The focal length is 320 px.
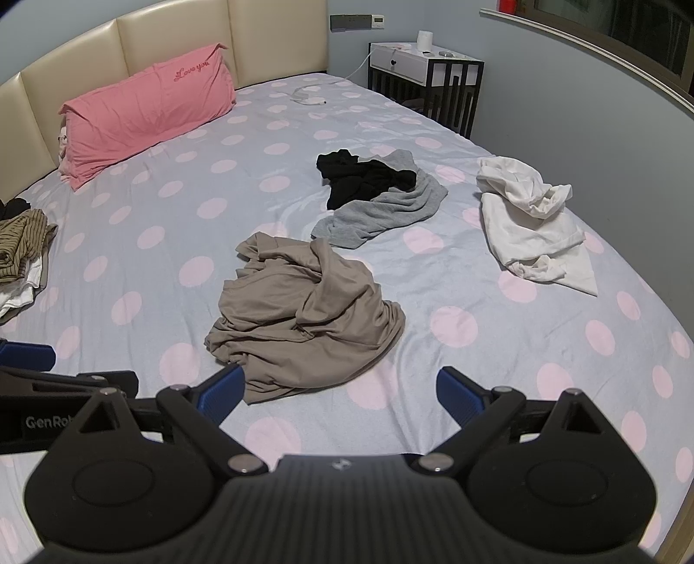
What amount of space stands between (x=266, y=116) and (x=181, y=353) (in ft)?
2.815

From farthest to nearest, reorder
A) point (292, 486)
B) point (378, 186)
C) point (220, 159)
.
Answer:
point (220, 159), point (378, 186), point (292, 486)

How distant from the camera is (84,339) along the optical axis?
436 millimetres

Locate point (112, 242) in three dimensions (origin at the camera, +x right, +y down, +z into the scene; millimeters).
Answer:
(-521, -114, 589)

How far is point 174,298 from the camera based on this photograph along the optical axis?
0.489 meters

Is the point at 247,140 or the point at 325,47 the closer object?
the point at 247,140

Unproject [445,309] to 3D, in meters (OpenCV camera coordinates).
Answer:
(0.153, 0.024, 0.462)

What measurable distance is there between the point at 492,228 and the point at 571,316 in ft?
0.708

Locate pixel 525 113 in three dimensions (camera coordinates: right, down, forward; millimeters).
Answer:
(875, -862, 1185)

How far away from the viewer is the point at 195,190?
687 mm

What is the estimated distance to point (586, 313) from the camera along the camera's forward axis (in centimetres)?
44.8

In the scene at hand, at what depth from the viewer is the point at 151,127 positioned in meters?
0.887

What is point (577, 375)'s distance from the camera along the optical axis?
1.249 ft

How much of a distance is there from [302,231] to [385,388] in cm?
32.2

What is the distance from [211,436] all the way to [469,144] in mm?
966

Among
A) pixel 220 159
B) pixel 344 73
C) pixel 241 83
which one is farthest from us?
pixel 344 73

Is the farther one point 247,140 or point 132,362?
point 247,140

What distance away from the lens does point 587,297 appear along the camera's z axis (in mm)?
469

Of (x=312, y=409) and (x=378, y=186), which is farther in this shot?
(x=378, y=186)

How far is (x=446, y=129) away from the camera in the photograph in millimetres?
877

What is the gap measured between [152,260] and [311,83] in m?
1.062

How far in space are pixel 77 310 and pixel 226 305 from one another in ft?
1.158

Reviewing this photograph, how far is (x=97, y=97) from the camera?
768 mm
